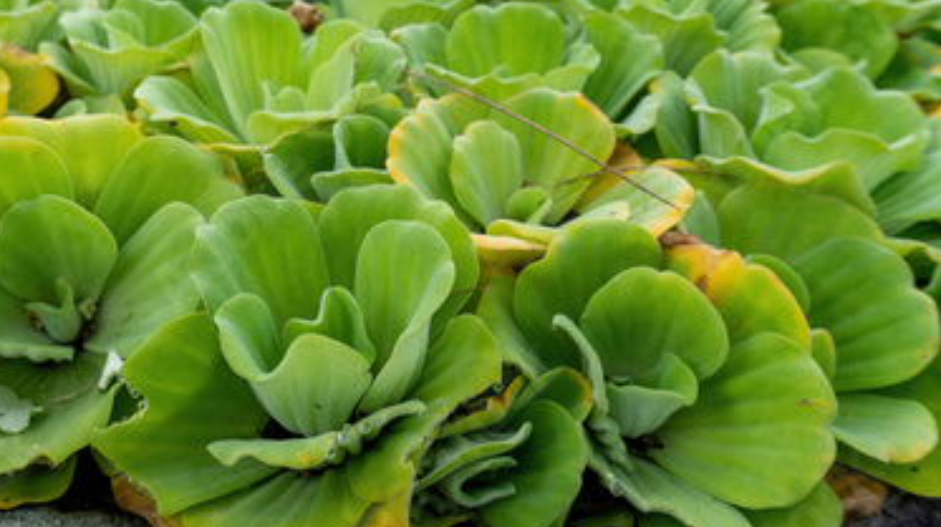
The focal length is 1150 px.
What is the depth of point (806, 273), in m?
0.454
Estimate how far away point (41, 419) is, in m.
0.422
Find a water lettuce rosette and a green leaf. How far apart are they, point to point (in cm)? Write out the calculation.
Water lettuce rosette: pixel (303, 379), depth ≈ 38.2 cm
Green leaf: pixel (185, 419), depth ≈ 40.8 cm
Gap in the image plane ≈ 4.7 cm
Depth gap = 40.8 - 38.2 = 2.6 cm
Distance = sqrt(gap in the image plane^2 + depth gap^2) = sqrt(4.7^2 + 2.6^2) = 5.4 cm
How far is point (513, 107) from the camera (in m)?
0.485
